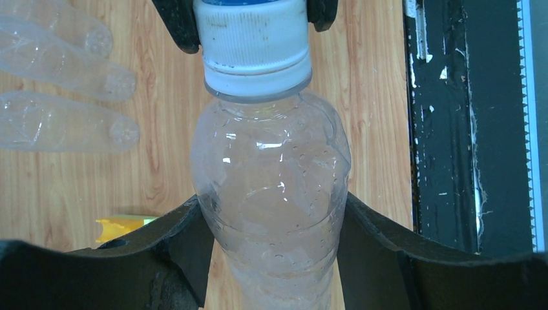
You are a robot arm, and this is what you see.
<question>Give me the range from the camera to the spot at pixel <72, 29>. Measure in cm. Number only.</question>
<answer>37.1</answer>
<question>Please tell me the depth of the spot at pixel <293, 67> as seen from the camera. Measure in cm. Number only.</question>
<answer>7.2</answer>
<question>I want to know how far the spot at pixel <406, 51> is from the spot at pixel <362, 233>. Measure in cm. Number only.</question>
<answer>32.3</answer>
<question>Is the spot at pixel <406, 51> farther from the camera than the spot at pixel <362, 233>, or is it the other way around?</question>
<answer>spot at pixel <406, 51></answer>
